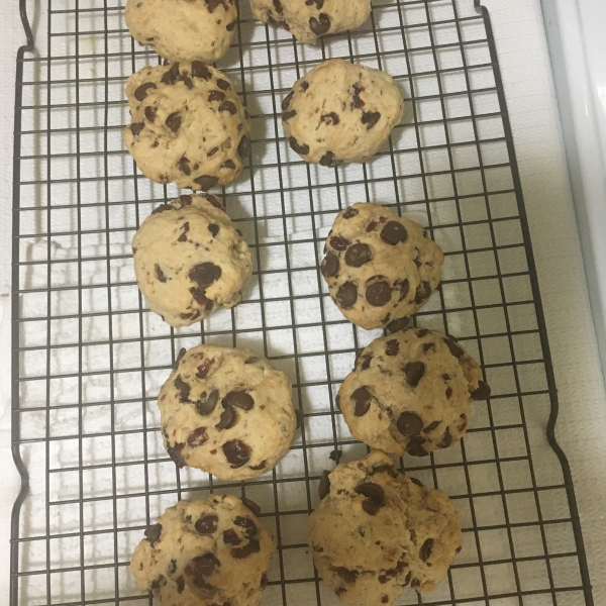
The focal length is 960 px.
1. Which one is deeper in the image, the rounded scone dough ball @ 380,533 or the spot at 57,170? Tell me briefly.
That would be the spot at 57,170.
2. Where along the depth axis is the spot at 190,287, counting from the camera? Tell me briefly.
About 45.5 cm from the camera.
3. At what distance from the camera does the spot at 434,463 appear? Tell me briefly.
It's roughly 47.7 cm from the lens.
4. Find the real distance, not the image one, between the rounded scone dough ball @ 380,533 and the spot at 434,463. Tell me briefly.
Straight line: 6.1 cm.
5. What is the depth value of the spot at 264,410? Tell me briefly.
Close to 44.5 cm.
